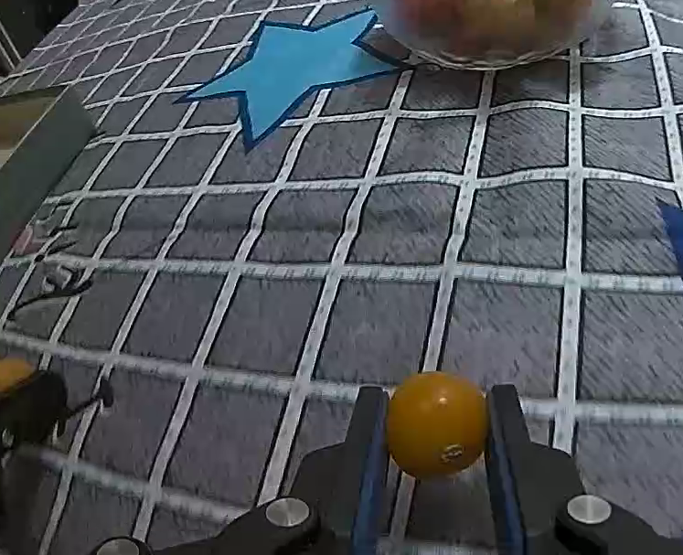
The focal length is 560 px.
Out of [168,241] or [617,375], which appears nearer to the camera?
[617,375]

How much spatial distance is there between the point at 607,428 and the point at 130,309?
0.564 ft

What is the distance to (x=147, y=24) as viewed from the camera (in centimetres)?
40.8

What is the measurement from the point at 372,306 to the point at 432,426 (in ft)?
0.245

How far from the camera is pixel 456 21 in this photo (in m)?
0.207

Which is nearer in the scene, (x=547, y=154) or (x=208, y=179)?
(x=547, y=154)

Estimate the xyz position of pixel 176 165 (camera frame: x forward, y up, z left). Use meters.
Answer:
(0.260, 0.052, 0.081)

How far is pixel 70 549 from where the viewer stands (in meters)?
0.154

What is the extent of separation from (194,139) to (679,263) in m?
0.224

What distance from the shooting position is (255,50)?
31.2 cm

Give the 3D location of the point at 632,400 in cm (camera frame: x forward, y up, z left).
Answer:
(13.3, -3.4, -7.6)

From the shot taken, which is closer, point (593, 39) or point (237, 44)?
point (593, 39)

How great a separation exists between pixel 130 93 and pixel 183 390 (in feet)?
0.750

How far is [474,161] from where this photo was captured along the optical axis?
0.668ft

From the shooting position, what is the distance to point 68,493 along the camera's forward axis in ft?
0.549

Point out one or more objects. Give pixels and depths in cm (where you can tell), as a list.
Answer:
- glass fruit bowl (493,5)
- small orange fruit (436,423): 10.5 cm

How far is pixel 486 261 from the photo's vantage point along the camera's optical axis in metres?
0.173

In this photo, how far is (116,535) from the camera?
15.4 cm
